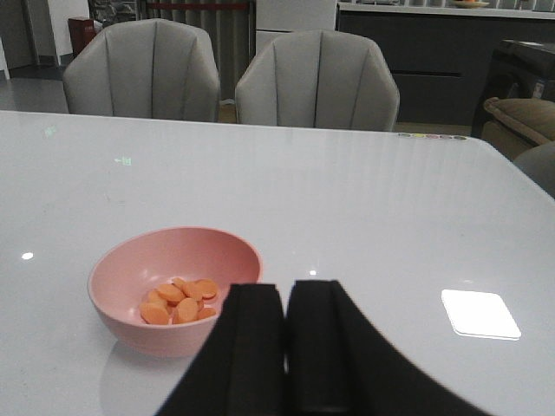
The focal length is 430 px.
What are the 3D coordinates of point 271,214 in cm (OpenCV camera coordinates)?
(-0.4, 2.2, 56.0)

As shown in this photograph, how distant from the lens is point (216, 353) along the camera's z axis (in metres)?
0.084

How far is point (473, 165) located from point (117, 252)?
2.019 ft

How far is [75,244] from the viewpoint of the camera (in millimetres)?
479

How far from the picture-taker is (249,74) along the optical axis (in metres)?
1.261

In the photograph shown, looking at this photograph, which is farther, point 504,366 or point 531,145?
point 531,145

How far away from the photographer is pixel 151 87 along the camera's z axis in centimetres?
139.8

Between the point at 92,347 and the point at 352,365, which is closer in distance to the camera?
the point at 352,365

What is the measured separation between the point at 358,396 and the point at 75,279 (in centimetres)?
41.0

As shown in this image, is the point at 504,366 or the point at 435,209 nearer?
the point at 504,366

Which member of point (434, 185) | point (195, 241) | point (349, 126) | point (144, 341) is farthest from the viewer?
point (349, 126)

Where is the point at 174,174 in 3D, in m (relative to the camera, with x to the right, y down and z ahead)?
(-0.156, -0.036, 0.666)

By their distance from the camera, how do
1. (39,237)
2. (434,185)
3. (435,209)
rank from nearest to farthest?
(39,237), (435,209), (434,185)

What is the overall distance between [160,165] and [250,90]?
62.3 cm

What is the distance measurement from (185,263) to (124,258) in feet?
0.185

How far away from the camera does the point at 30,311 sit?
14.94 inches

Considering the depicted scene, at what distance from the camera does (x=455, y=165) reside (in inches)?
29.20

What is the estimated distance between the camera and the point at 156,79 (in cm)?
139.0

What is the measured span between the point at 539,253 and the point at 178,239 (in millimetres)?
412

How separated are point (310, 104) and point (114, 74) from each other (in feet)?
2.054

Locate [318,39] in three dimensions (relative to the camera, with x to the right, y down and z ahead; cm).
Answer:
(13.5, -49.2, 132.9)

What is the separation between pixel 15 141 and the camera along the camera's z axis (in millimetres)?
774

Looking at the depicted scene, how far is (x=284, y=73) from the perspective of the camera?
1310mm
